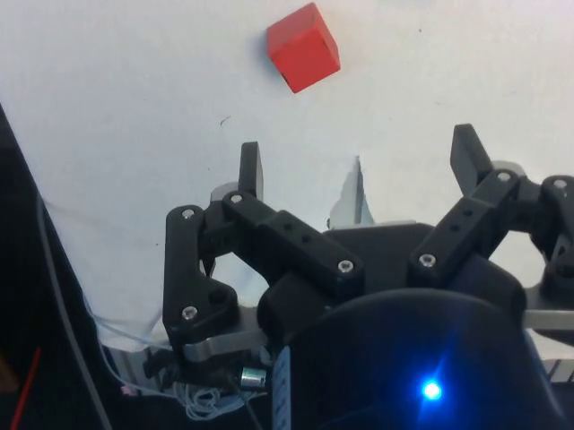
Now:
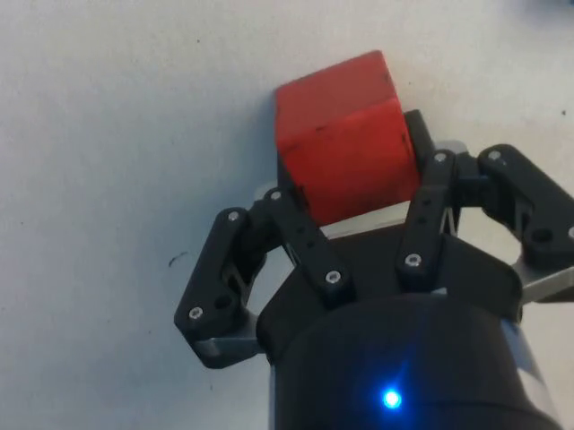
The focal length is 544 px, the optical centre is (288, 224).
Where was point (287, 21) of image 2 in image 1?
out of view
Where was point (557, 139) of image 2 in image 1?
[420, 46]
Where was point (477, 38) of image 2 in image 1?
out of view
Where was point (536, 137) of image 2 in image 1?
[409, 45]
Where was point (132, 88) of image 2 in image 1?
[205, 23]
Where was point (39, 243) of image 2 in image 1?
[151, 111]
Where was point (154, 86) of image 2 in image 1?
[216, 21]
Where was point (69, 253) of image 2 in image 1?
[167, 117]
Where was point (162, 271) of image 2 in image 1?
[216, 129]
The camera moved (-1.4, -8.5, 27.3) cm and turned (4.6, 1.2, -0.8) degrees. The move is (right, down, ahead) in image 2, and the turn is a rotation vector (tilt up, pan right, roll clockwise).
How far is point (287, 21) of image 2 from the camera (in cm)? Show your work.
In image 1: out of view, so can't triangulate
Estimated depth ≈ 23.4 cm
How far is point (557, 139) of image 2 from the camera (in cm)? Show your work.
In image 1: (420, 46)
Lens distortion: small
Corrected for the turn = (420, 46) rotated by (-4.6, -1.2, 0.8) degrees = (407, 96)
Shift in x = 407 − 557 = -150 px
Pixels from centre = 407 − 288 = 119 px
Depth = (focal length × move right − pixels from centre × move ahead) / shift = (544 × (-1.4) − 119 × 27.3) / (-150) = (-761.6 − 3248.7) / (-150) = -4010.3 / (-150) = 26.7 cm
